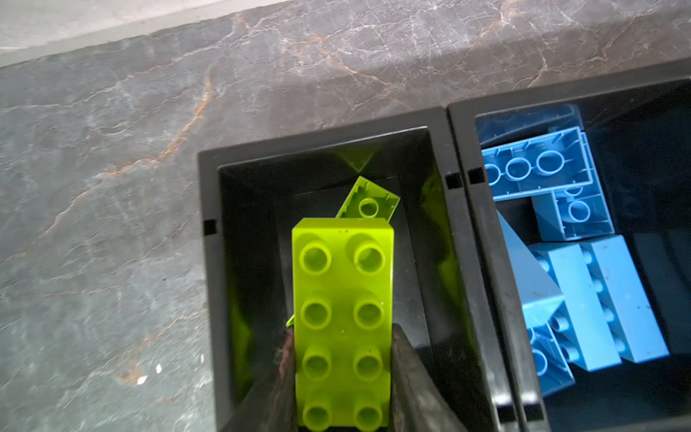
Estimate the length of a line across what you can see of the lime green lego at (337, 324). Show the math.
Physical size ≈ 3.0 cm
Edges: (294, 324), (391, 324)
Size in pixels = 391 - 294 = 97 px
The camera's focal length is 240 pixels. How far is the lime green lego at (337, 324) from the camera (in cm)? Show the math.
Depth = focal length · physical size / size in pixels = 240 · 3.0 / 97 = 7.4 cm
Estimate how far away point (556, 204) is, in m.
0.155
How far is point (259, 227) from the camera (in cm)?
15.1
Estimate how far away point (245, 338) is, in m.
0.114
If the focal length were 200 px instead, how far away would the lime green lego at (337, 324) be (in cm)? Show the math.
Depth = focal length · physical size / size in pixels = 200 · 3.0 / 97 = 6.2 cm
